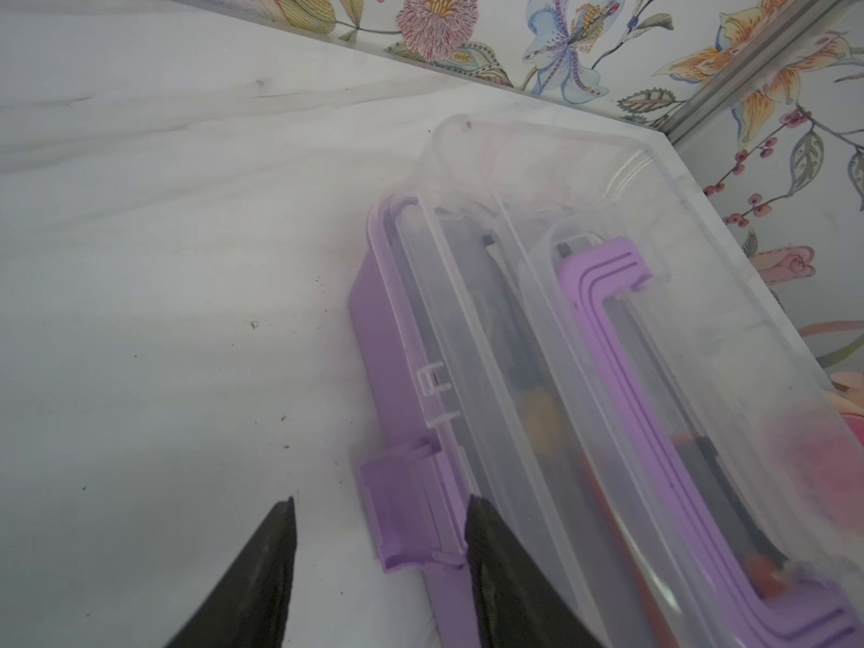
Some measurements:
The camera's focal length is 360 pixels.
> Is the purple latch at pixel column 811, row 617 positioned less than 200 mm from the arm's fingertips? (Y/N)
Y
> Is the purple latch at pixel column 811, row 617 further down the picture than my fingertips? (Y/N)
Y
